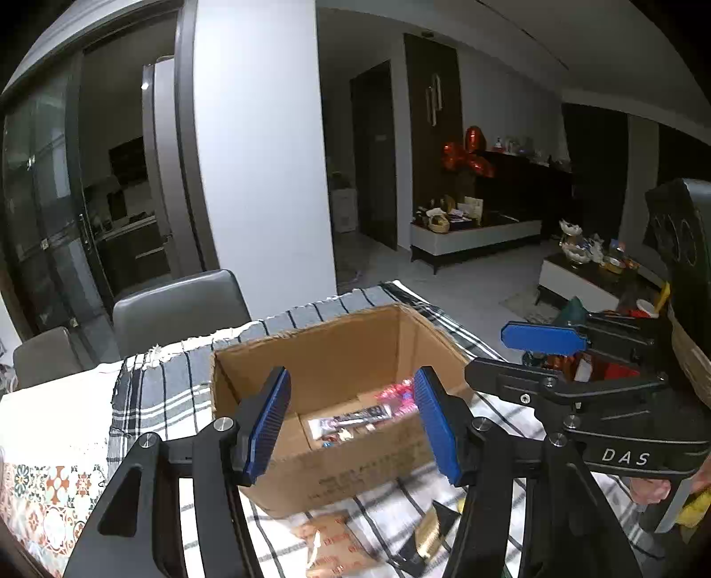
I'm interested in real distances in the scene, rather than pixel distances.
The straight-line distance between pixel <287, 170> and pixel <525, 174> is 3.0 m.
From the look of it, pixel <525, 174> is 2.6 m from the camera.
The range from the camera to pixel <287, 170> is 1.2 m.
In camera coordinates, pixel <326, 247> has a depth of 1.4 m.
